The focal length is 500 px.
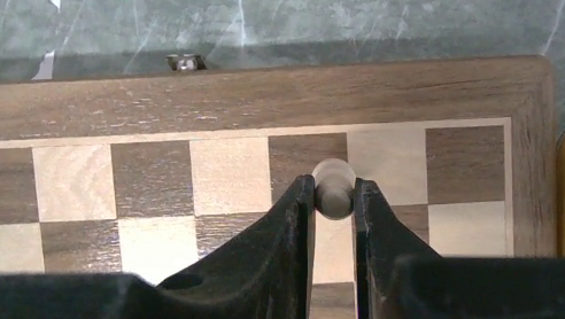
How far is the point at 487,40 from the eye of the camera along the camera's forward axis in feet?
0.668

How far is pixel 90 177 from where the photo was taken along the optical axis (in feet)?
0.683

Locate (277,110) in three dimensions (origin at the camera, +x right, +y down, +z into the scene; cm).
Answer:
(-0.1, -1.9, 19.5)

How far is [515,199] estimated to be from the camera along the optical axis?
18.8 cm

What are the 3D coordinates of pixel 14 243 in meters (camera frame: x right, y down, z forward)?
(-0.105, 0.033, 0.216)

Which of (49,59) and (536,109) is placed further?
(49,59)

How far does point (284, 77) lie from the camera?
19.3cm

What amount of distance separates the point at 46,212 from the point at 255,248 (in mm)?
147

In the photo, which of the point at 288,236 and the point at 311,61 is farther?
the point at 311,61

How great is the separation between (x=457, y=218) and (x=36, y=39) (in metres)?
0.194

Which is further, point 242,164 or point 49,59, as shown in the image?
point 49,59

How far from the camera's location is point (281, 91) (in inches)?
7.63

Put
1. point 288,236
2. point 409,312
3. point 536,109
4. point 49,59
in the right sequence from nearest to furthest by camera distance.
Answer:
point 409,312
point 288,236
point 536,109
point 49,59

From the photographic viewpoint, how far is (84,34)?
0.226 metres

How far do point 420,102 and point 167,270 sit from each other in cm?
12.1

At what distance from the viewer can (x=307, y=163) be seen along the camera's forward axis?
197 mm

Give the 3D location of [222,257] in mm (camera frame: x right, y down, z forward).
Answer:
(-10, 17, 91)

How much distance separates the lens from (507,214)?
189 millimetres

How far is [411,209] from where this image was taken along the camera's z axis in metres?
0.194

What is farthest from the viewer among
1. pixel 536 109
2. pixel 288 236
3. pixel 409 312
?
pixel 536 109

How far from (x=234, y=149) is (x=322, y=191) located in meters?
0.056

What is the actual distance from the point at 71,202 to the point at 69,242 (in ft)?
0.053

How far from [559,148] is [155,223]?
0.173m
